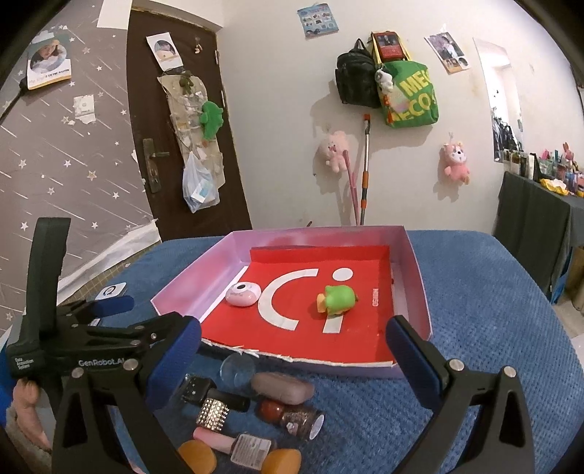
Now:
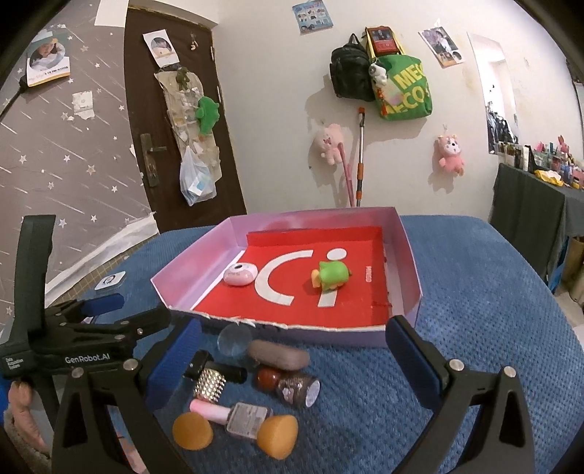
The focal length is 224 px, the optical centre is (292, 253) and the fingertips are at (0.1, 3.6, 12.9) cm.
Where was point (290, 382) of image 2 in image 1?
[294, 416]
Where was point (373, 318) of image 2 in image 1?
[380, 348]
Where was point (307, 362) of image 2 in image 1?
[312, 394]
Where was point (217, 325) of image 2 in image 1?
[219, 351]
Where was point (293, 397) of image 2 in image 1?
[297, 430]
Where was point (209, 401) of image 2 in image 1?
[212, 430]
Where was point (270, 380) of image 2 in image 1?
[274, 412]
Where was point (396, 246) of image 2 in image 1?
[404, 267]
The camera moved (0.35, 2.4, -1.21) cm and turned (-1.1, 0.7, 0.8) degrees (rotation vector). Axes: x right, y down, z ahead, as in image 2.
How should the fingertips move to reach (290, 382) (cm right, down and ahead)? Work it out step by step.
Same point in image 1: (294, 416)
Lens distortion: too large to triangulate
Depth ≈ 15.8 cm
Right of the camera ≈ -0.2 cm
Down from the camera ≈ 10.4 cm
From the fingertips = (right, down, depth) − fingertips = (-0.2, 10.4, 15.8) − (0.1, 3.6, 12.9) = (-0.3, 6.8, 2.9) cm
Between the fingers? no
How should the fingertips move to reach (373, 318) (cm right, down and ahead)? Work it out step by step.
Same point in image 1: (380, 348)
Lens distortion: too large to triangulate
Depth ≈ 22.2 cm
Right of the camera ≈ 8.7 cm
Down from the camera ≈ 7.0 cm
From the fingertips = (right, down, depth) − fingertips = (8.7, 7.0, 22.2) − (0.1, 3.6, 12.9) = (8.6, 3.4, 9.3) cm
Between the fingers? no
